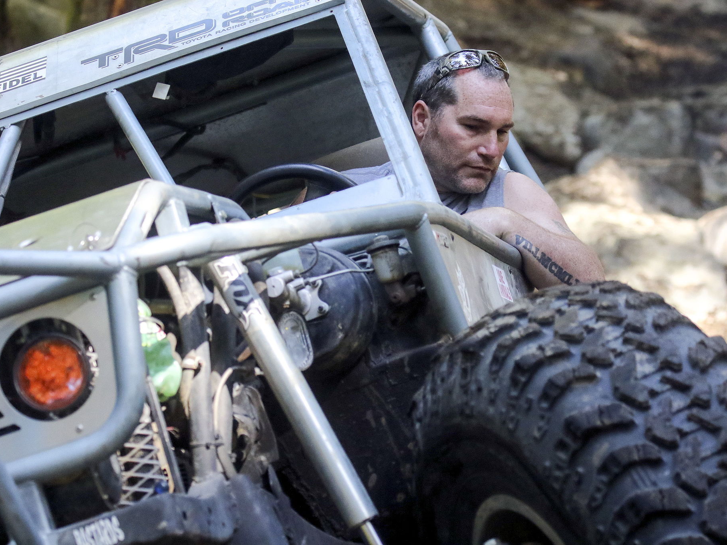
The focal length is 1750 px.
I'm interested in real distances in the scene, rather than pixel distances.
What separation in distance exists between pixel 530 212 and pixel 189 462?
2.49m

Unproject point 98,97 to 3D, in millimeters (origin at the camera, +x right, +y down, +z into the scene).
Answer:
(-666, -441, 4391)

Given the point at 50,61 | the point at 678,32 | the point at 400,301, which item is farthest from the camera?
the point at 678,32

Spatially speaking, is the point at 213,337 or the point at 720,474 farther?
the point at 213,337

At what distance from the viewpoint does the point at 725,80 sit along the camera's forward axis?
1625 centimetres

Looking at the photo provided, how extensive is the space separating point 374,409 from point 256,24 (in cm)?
114

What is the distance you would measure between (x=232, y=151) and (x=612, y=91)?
1077 centimetres

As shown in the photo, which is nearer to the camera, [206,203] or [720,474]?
[720,474]

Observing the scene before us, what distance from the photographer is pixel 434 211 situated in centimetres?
300

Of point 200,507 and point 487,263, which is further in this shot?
point 487,263

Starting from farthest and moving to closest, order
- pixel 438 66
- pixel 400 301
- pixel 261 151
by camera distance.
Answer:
pixel 261 151 → pixel 438 66 → pixel 400 301

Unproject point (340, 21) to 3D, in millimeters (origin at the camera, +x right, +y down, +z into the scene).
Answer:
(-54, -599, 4168)

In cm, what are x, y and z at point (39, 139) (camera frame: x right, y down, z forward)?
(-95, -39, 510)

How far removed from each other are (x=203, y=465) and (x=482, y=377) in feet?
1.37

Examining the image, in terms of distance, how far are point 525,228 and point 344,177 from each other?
47 cm

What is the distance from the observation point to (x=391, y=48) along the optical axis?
575 cm

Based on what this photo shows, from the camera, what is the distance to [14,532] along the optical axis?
1993 millimetres

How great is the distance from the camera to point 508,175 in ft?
17.2

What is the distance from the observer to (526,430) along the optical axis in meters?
2.25

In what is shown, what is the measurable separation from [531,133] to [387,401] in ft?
41.1

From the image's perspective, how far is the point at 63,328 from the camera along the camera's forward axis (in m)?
2.21

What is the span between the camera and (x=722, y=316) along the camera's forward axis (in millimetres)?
11533

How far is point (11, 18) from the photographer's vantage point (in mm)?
15706
